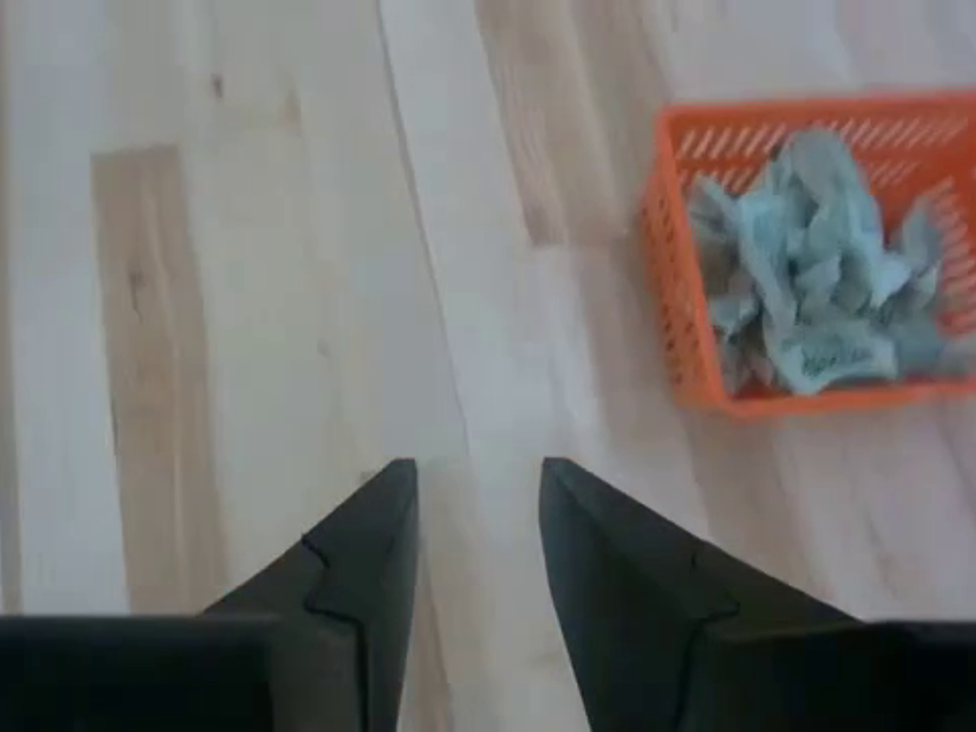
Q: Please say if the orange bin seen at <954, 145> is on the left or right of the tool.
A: right
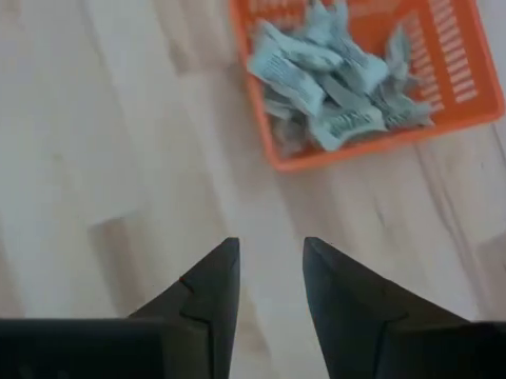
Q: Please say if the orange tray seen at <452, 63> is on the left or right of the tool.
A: right
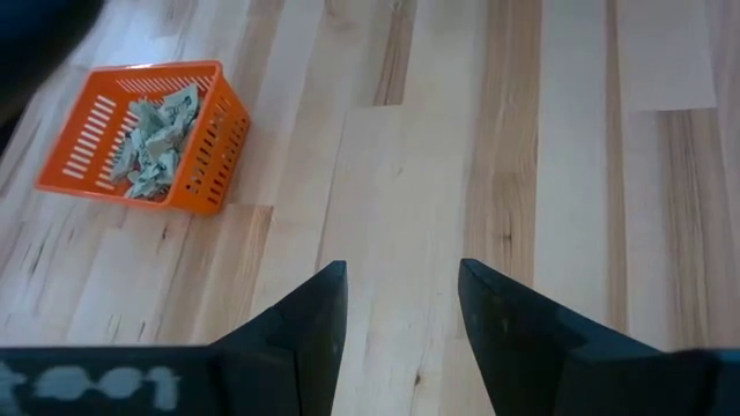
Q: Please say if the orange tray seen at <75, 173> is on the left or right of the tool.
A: left
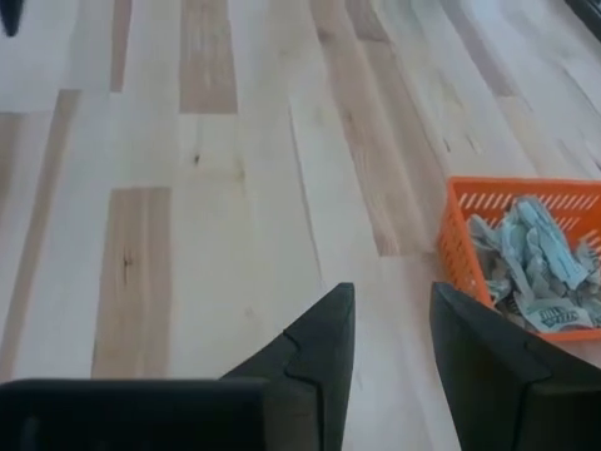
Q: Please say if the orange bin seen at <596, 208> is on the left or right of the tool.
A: right
